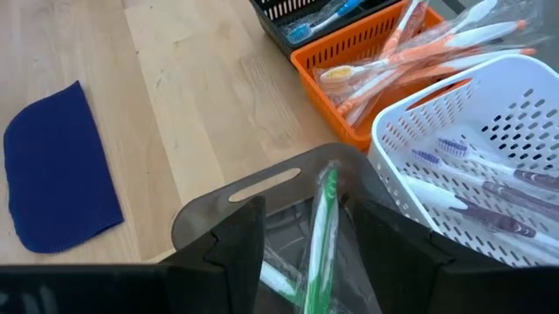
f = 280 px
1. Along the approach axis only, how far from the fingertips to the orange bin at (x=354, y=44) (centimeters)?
22
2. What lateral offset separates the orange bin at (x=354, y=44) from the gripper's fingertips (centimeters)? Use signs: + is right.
6
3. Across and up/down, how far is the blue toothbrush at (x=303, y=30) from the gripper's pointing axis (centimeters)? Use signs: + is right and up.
(1, 8)
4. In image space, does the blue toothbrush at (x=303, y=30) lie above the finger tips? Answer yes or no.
yes
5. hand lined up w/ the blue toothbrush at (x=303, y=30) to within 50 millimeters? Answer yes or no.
no
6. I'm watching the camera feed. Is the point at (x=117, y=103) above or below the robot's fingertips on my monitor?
above
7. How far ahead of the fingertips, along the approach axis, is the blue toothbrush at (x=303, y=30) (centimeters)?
26
